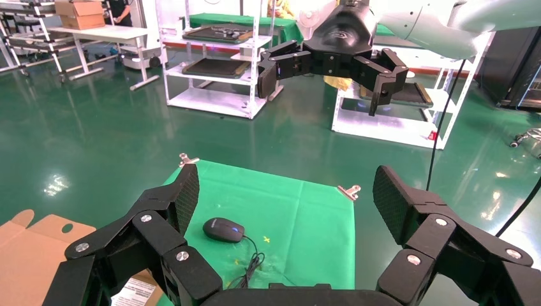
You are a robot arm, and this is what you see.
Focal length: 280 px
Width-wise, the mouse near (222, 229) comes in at 5.4 cm.
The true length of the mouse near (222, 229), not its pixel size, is 10.0 cm.
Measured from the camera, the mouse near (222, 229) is 68.3 cm away.
